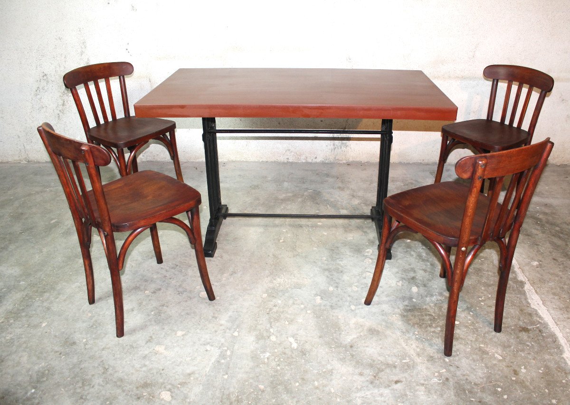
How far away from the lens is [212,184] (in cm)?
274

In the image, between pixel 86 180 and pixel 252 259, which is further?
pixel 86 180

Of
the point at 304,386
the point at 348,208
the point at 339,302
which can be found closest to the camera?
the point at 304,386

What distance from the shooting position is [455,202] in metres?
2.00

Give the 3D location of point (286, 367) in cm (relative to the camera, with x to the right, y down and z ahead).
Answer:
(1, 68, 187)

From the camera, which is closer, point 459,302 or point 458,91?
point 459,302

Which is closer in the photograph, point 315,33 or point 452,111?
point 452,111

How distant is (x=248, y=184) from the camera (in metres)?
3.49

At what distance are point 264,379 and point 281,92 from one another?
137cm

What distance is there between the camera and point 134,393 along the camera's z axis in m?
1.75

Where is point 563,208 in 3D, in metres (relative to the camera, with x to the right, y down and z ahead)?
(1.89, 0.04, 3.11)

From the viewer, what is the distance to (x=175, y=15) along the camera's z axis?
349 centimetres

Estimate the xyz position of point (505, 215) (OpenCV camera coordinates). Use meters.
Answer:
(0.84, 0.05, 1.75)

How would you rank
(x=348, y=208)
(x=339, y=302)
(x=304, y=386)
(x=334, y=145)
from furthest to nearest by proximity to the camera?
(x=334, y=145), (x=348, y=208), (x=339, y=302), (x=304, y=386)

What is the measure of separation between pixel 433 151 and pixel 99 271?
109 inches

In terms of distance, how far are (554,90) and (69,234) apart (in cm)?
372

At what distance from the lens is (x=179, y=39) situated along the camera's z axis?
3.55 meters

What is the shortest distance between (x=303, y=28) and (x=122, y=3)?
1.38 m

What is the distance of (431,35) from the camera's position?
11.4ft

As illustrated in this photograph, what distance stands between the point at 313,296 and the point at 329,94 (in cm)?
101

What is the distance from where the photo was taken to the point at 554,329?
205cm

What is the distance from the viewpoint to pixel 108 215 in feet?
5.92

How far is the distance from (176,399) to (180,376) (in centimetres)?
11
